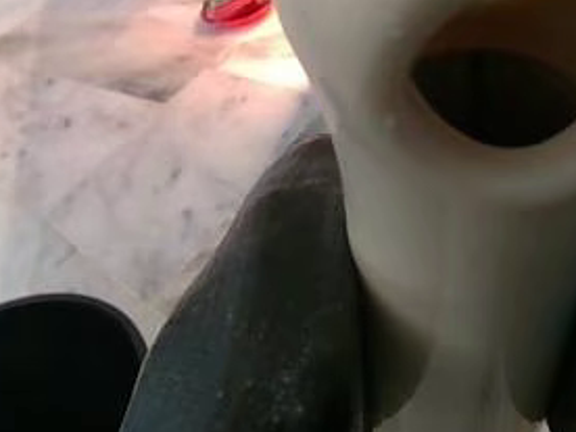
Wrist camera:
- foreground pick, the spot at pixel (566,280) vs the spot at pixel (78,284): the spot at pixel (566,280)
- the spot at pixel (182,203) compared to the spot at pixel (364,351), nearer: the spot at pixel (364,351)
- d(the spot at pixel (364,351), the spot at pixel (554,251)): 0.8 inches
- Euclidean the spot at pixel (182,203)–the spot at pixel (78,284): 7.4 inches
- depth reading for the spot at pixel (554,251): 2.4 inches
